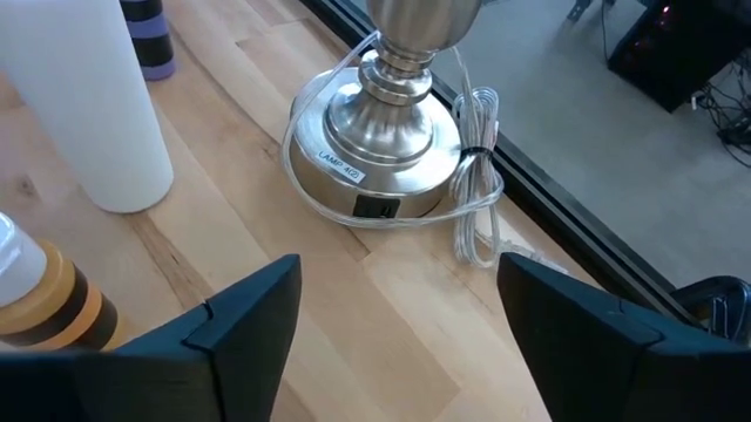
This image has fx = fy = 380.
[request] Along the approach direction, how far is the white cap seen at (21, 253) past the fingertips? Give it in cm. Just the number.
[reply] 0.9
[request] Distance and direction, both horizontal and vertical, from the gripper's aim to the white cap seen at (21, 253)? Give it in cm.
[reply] 12.0 left, 0.1 up
